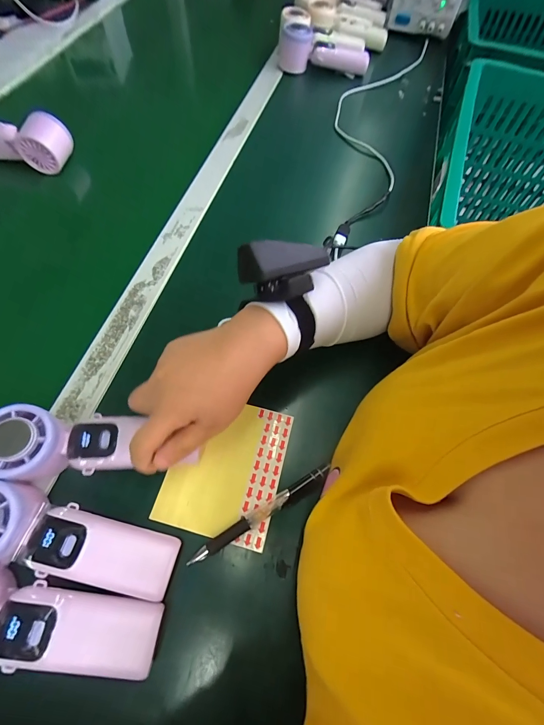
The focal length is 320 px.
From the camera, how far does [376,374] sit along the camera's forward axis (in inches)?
14.29

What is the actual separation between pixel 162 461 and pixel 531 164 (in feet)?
2.779

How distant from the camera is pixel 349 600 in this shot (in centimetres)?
17.6

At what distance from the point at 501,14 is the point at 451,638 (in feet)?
3.736

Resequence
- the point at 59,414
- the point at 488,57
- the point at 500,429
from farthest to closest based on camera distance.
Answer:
the point at 488,57
the point at 59,414
the point at 500,429

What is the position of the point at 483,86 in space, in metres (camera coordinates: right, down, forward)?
(0.354, -0.464, 0.546)

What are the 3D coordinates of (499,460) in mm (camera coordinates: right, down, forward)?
(123, 53, 173)

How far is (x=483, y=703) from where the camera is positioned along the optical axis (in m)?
0.118

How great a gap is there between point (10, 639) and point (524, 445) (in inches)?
13.05

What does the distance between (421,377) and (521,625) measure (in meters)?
0.139

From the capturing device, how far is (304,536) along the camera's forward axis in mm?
232

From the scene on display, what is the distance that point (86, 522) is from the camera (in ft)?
0.770

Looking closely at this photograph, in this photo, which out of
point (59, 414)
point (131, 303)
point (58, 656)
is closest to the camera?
point (58, 656)

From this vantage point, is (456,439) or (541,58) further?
(541,58)

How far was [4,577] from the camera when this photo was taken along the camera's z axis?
221mm

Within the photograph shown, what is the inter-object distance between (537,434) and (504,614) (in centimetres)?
8.4

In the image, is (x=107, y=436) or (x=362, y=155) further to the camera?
(x=362, y=155)

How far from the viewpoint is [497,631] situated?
0.129 m

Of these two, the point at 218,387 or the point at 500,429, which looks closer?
the point at 500,429

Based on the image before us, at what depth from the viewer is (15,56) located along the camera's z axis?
62.6 centimetres

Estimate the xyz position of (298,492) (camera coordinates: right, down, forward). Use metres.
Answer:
(0.023, 0.115, 0.278)

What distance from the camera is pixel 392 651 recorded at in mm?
146

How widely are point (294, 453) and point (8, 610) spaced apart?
0.276 meters
